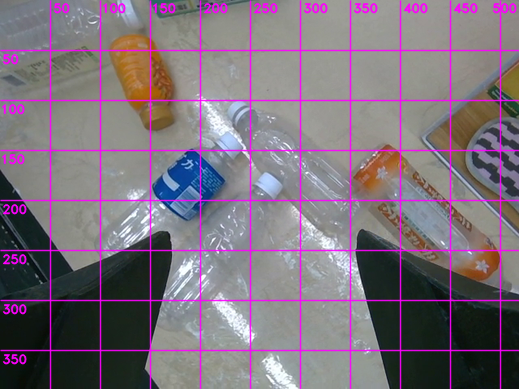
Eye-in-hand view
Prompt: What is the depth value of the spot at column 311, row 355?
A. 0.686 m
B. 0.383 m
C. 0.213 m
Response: B.

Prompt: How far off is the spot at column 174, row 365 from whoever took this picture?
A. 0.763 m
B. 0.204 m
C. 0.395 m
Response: C.

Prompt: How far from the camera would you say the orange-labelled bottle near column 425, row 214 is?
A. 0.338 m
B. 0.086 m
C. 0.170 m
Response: A.

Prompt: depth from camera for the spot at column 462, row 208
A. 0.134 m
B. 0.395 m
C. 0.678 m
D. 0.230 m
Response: B.

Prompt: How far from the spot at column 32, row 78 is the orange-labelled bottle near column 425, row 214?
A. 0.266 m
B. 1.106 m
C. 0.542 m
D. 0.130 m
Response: C.

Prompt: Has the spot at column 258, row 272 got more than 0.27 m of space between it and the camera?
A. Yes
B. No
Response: A.

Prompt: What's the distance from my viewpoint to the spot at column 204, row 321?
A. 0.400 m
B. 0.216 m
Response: A.

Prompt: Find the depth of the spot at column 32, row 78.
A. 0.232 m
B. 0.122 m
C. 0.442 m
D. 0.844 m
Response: C.

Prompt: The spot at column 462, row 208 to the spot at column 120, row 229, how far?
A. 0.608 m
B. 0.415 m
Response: B.

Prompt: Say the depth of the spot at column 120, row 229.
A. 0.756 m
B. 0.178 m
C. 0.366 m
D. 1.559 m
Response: C.

